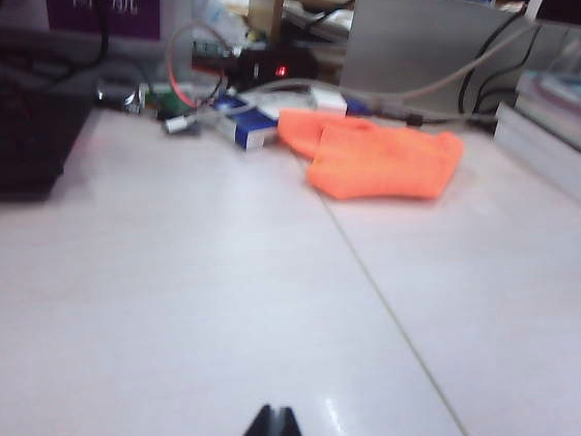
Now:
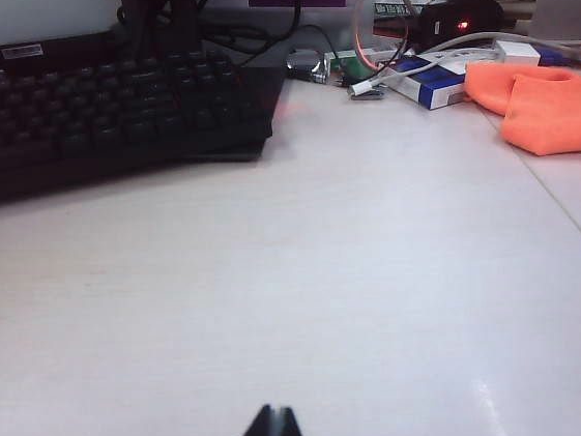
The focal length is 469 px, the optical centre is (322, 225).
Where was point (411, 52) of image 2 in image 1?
[230, 91]
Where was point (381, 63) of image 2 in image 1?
[199, 99]
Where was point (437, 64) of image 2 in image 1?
[255, 105]
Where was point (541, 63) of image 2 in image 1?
[348, 112]
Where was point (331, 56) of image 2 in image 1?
[146, 88]
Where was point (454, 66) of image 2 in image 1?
[271, 109]
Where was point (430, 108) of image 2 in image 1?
[246, 149]
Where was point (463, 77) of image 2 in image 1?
[276, 121]
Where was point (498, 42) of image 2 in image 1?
[312, 89]
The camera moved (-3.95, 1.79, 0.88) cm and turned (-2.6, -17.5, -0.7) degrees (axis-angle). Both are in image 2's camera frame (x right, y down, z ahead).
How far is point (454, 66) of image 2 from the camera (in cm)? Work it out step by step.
Same point in image 1: (271, 109)
Lens distortion: small
With the camera's turn undone = (271, 109) rotated by (2.6, 17.5, 0.7) degrees = (418, 84)
Disparity in x = 418 - 454 = -36 px
Pixels from centre = 418 - 322 = 96 px
Depth = (focal length · move right - pixels from centre · move ahead) / disparity = (469 · (-3.95) - 96 · 0.88) / (-36) = (-1852.55 - 84.48) / (-36) = -1937.03 / (-36) = 53.8 cm
